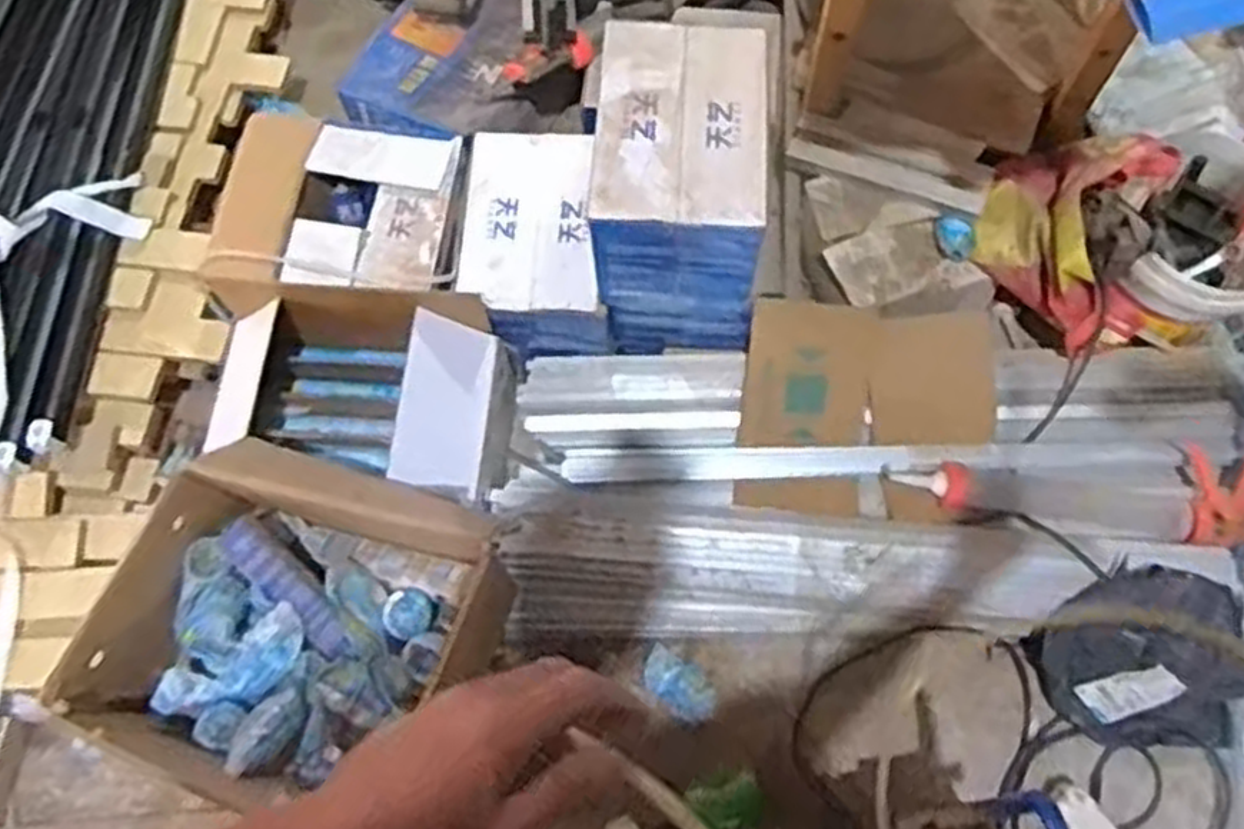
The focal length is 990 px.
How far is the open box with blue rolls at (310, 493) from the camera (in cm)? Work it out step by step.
Opposite edges: (394, 483), (199, 798)
Physical size ≈ 40.5 cm
Size in pixels = √((394 - 199)² + (798 - 483)²) = 370 px
Depth = focal length × physical size / size in pixels = 990 × 40.5 / 370 = 108.4 cm
